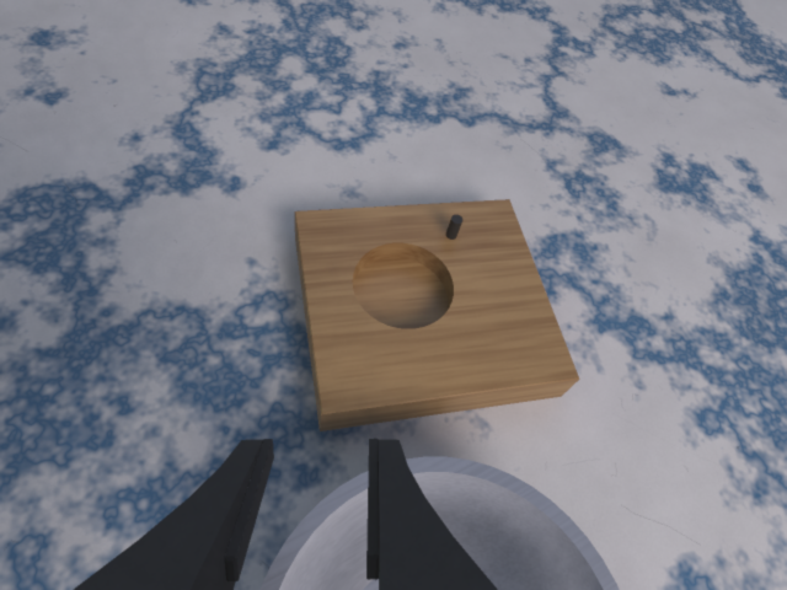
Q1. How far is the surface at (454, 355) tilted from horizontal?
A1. 0°

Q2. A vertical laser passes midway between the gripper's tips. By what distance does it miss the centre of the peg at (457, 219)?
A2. 130 mm

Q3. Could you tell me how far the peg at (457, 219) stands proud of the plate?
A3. 11 mm

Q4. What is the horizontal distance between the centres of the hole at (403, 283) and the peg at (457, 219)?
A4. 35 mm

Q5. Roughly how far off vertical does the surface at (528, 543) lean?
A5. 27°

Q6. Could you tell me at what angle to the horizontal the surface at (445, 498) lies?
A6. 65°

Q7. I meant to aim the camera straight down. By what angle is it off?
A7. 33°

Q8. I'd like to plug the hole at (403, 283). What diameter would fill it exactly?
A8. 42 mm

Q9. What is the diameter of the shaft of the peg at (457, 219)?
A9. 5 mm

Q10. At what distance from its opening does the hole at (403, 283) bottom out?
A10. 11 mm

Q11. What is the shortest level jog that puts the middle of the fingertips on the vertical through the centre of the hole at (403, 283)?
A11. 97 mm

